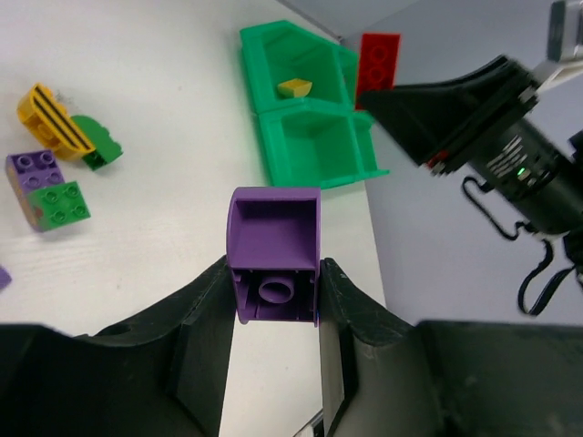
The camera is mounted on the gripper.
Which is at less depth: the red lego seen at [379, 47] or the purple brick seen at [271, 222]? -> The purple brick.
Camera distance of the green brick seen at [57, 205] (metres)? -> 0.267 m.
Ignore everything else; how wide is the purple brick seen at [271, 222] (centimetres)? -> 3.2 cm.
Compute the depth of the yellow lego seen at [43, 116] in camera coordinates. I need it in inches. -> 10.8 in.
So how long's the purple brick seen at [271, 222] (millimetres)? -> 53 mm.
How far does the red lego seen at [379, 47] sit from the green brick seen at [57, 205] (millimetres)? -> 284 mm.
